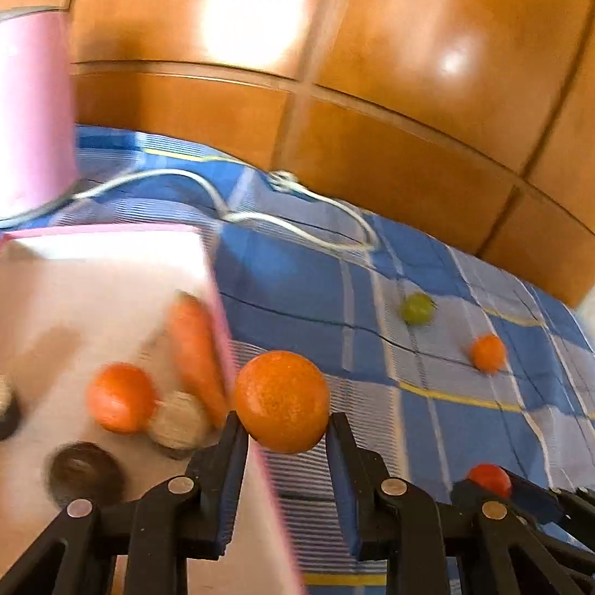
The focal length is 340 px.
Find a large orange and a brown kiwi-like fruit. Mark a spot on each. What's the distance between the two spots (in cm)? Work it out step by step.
Large orange: at (283, 396), depth ≈ 10.3 cm
Brown kiwi-like fruit: at (82, 468), depth ≈ 13.0 cm
Gap in the image plane ≈ 10.6 cm
Depth gap = 13.0 − 10.3 = 2.7 cm
Total distance = √(gap in the image plane² + depth gap²) = √(10.6² + 2.7²) = 10.9 cm
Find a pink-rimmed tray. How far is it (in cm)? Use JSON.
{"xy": [60, 302], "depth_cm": 21.7}
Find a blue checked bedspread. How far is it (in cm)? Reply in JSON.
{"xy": [551, 419], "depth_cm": 28.4}
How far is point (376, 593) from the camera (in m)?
0.142
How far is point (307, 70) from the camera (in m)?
0.350
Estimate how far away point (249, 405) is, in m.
0.104
